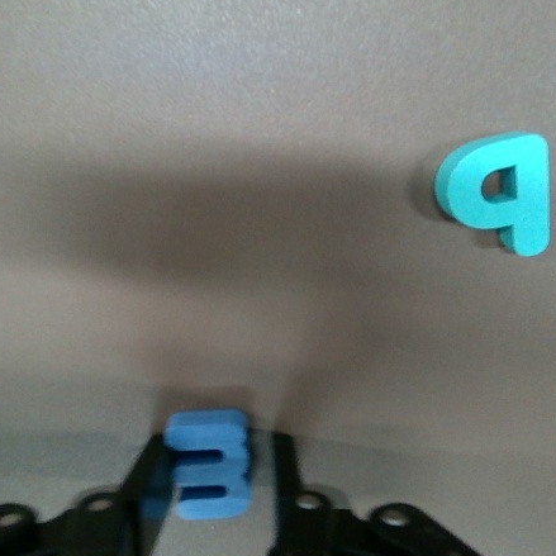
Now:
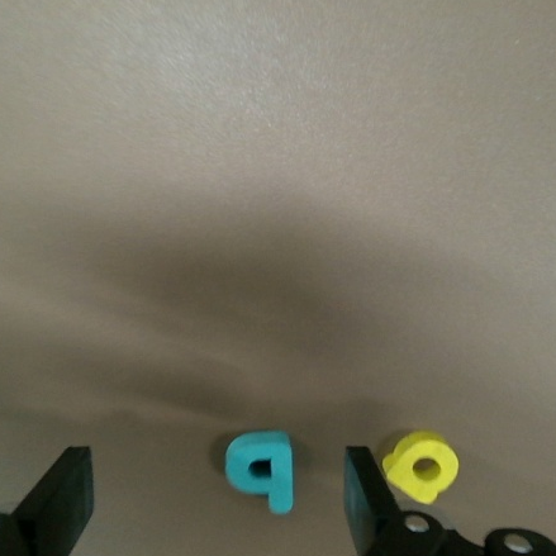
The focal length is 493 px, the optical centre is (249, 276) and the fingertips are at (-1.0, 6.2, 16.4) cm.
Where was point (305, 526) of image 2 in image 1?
out of view
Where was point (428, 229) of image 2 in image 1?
out of view
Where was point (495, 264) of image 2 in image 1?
out of view
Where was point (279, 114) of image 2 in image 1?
out of view
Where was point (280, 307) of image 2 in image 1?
out of view
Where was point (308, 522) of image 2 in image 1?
out of view
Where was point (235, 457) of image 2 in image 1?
[461, 171]
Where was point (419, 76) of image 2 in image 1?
out of view
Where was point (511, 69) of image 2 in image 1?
out of view
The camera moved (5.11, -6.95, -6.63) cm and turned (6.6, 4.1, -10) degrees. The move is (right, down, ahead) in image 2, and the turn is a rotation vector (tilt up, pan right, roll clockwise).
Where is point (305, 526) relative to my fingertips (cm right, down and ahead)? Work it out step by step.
Match in image 1: out of view, so can't triangulate
Depth by eye ≈ 20.1 cm
Right of the camera = (x − centre x) × depth / focal length = (305 − 249) × 20.1 / 493 = 2.3 cm
Down from the camera = (y − centre y) × depth / focal length = (526 − 276) × 20.1 / 493 = 10.2 cm
From the fingertips = (right, down, depth) − fingertips = (2.3, 10.2, 20.1) − (-1.0, 6.2, 16.4) = (3.3, 4.0, 3.7) cm
Between the fingers? no
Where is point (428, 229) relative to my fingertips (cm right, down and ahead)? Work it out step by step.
Match in image 1: out of view, so can't triangulate
Depth by eye ≈ 17.3 cm
Right of the camera = (x − centre x) × depth / focal length = (428 − 249) × 17.3 / 493 = 6.3 cm
Down from the camera = (y − centre y) × depth / focal length = (229 − 276) × 17.3 / 493 = -1.6 cm
From the fingertips = (right, down, depth) − fingertips = (6.3, -1.6, 17.3) − (-1.0, 6.2, 16.4) = (7.3, -7.8, 0.9) cm
Between the fingers? no
